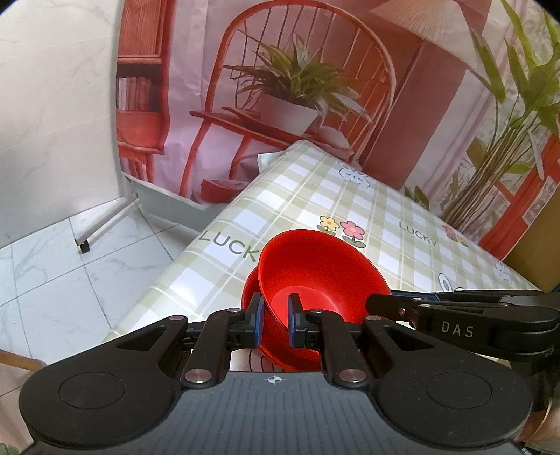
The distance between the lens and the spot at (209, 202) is 71.3 centimeters.
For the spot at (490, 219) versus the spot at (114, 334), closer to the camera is the spot at (114, 334).
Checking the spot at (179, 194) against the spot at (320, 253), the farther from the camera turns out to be the spot at (179, 194).
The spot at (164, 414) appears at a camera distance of 4.3 centimeters.
